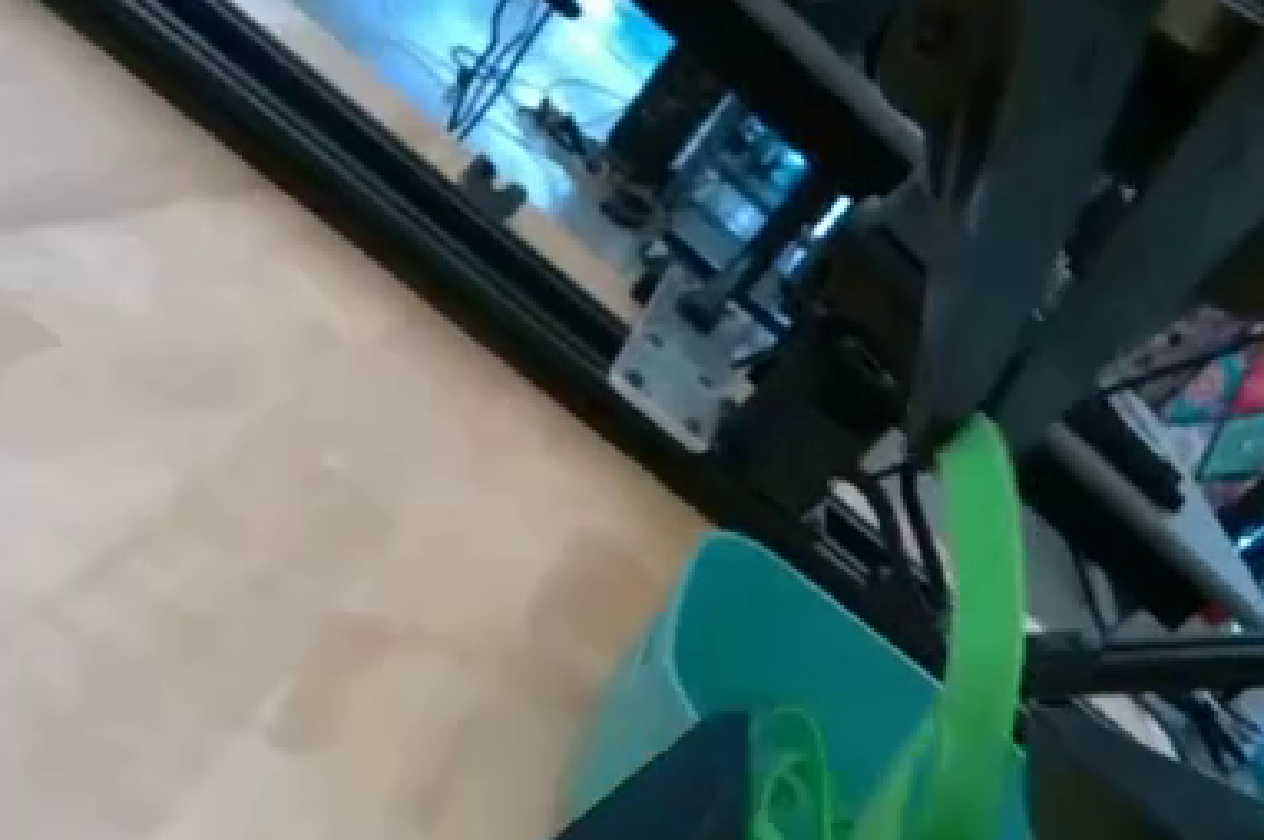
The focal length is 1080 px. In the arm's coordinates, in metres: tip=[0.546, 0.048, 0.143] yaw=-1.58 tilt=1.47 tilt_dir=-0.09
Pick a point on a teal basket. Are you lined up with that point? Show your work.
Teal basket: pixel (756, 649)
Where the gripper would land, going straight down: below the image
Offset right in the image ≈ 0.055 m
Offset up in the image ≈ 0.205 m
Image right, in the arm's axes = (cos(yaw), sin(yaw)) = (cos(-1.58), sin(-1.58)) = (-0.009, -1.000)
Image up, in the arm's axes = (-sin(yaw), cos(yaw)) = (1.000, -0.009)
Move = offset right · image right + offset up · image up = 0.055 · (-0.009, -1.000) + 0.205 · (1.000, -0.009) = (0.205, -0.057) m
New position = tip + move = (0.546, 0.048) + (0.205, -0.057) = (0.751, -0.009) m
Length of the move = √(0.205² + (-0.057)²) = 0.213 m
Lined up (within 0.02 m)? 0.213 ≥ 0.02, so no
